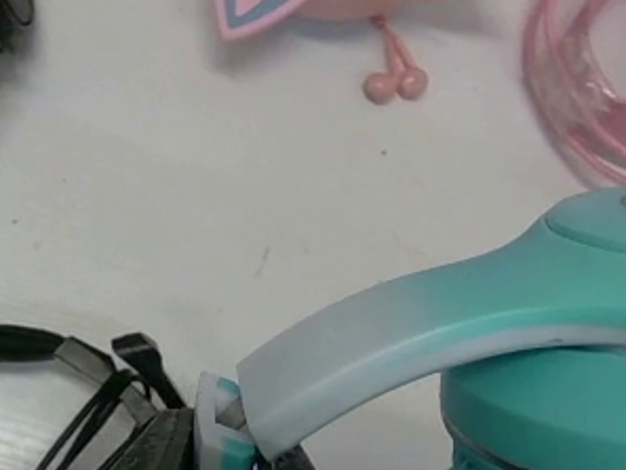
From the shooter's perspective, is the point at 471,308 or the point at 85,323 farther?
the point at 85,323

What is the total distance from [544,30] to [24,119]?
286mm

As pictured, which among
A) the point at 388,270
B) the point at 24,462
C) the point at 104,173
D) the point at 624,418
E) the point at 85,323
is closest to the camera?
the point at 624,418

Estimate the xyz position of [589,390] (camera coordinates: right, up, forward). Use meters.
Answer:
(0.038, -0.022, 0.114)

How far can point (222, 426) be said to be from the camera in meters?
0.121

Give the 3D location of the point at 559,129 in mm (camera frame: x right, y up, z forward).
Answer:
(139, 58, 491)

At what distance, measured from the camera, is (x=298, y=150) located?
0.445 metres

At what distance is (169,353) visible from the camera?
38.8 centimetres

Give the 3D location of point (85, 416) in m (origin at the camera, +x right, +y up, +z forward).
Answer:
(-0.091, -0.072, 0.319)

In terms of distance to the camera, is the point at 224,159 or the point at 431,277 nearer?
the point at 431,277

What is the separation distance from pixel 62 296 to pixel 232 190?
0.102m

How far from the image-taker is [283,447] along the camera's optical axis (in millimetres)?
116

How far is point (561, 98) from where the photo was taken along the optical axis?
1.578 ft

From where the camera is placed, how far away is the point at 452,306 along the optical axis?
0.384 feet

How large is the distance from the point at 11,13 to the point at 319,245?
181 mm

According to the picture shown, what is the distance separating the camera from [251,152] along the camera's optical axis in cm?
43.5

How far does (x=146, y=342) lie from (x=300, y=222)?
0.148 metres

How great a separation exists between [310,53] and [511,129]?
126 mm

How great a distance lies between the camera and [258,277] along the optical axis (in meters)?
0.416

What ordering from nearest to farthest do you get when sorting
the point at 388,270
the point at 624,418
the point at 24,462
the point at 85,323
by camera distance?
1. the point at 624,418
2. the point at 24,462
3. the point at 85,323
4. the point at 388,270

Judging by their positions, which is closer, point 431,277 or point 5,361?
point 431,277

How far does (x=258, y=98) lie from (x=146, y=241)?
10.1 cm

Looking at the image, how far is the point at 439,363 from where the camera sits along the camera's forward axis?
11.3cm
